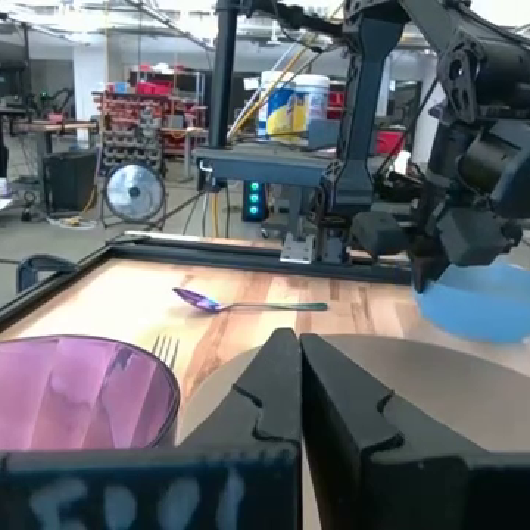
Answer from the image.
does the tool need to go right to center on the translucent purple utensil located at (212, 308)
Reply YES or NO. Answer: NO
Is the gripper going to be short of the translucent purple utensil located at (212, 308) even after moving 18 cm in the direction it points? Reply YES or NO. Answer: YES
